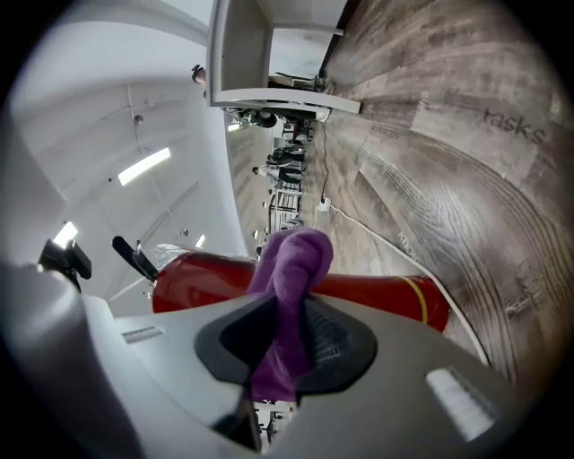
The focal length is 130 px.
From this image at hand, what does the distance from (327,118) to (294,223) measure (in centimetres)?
175.1

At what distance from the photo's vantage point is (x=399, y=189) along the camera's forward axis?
0.894 feet

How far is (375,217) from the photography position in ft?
1.21

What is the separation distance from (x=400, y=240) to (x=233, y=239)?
611.6cm

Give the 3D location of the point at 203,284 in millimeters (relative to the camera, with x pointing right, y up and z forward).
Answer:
(-91, -61, 122)

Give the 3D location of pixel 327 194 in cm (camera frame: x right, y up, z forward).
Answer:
(27.7, 23.2, 97.9)

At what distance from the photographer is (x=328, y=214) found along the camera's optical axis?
88.6 centimetres

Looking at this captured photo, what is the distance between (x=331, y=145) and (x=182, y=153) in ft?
12.37

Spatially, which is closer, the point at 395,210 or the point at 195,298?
the point at 195,298

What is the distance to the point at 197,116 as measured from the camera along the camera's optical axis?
2.43 metres

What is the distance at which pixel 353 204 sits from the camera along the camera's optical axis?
0.53m

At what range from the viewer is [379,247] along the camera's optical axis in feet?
1.06

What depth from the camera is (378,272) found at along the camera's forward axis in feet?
1.02

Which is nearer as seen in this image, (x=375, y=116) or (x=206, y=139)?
(x=375, y=116)

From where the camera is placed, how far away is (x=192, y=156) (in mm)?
3173

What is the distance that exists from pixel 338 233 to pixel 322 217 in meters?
0.40

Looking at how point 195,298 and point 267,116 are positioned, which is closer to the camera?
point 195,298
